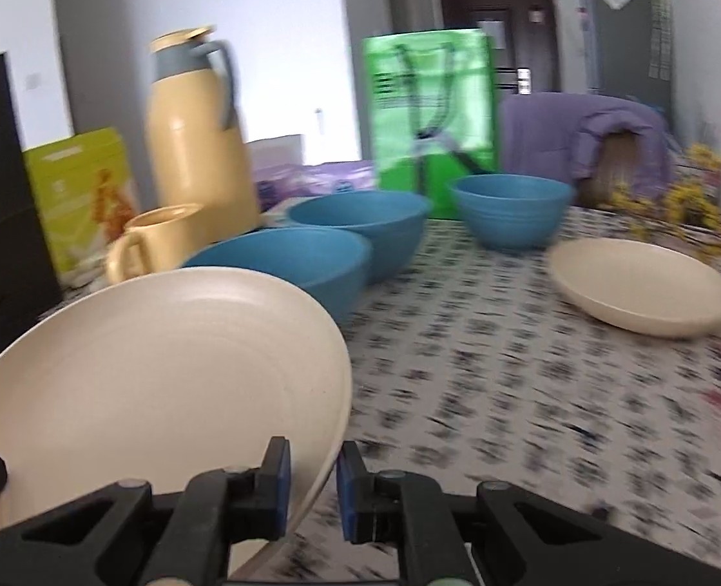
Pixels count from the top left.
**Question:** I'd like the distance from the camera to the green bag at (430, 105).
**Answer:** about 63.6 centimetres

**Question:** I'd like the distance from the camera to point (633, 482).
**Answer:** about 21.9 centimetres

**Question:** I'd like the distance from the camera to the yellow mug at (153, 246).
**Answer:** about 51.3 centimetres

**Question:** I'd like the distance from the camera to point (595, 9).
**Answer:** about 242.2 centimetres

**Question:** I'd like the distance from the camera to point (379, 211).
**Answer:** about 54.7 centimetres

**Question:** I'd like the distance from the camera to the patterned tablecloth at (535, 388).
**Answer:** about 30.8 centimetres

